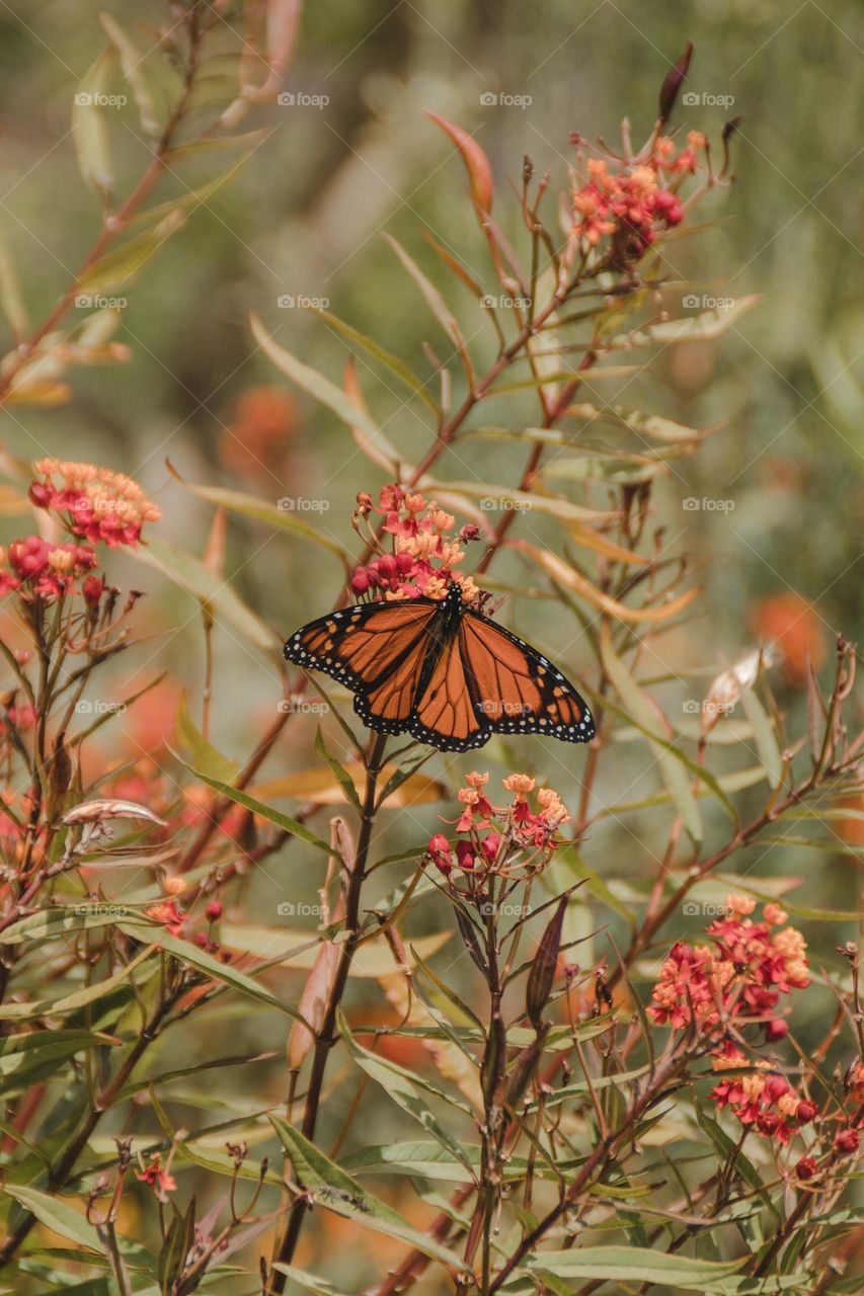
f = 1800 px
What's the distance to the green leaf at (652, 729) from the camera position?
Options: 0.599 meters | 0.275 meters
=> 0.599 meters
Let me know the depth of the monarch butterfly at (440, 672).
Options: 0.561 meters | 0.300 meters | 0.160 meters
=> 0.561 meters
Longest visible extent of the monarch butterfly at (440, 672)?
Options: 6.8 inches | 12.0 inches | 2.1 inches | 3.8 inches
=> 3.8 inches
